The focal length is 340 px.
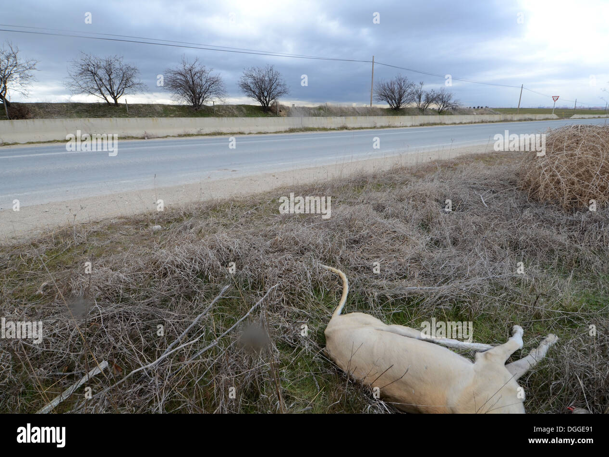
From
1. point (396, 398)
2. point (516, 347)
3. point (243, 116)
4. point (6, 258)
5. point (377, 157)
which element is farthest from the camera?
point (243, 116)

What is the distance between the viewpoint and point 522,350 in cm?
282

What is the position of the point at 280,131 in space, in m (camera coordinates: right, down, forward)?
(-1.50, -6.09, 21.34)

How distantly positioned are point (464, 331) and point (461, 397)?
1.03 m

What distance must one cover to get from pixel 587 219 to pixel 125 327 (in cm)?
593

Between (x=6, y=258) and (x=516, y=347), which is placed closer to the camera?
(x=516, y=347)

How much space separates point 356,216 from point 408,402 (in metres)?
2.90

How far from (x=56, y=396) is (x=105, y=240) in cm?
229

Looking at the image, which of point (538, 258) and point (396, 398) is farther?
point (538, 258)

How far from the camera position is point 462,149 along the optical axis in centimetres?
1290

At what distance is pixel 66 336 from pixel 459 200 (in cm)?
577

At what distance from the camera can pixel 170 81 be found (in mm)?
29263

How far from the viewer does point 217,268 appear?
352 centimetres

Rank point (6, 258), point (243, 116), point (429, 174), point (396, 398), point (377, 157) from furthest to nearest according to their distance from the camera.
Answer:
point (243, 116), point (377, 157), point (429, 174), point (6, 258), point (396, 398)

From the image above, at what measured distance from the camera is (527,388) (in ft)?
8.00

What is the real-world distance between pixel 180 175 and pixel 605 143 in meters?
8.29

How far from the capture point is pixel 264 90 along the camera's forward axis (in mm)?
32659

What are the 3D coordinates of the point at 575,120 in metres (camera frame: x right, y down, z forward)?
(29.84, -11.93, 37.27)

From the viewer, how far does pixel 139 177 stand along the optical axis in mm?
7802

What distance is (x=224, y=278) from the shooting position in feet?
11.5

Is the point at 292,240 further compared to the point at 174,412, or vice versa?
the point at 292,240

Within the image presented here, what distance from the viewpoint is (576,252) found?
419 centimetres

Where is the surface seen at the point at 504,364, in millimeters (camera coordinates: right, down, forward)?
(1464, 997, 2481)
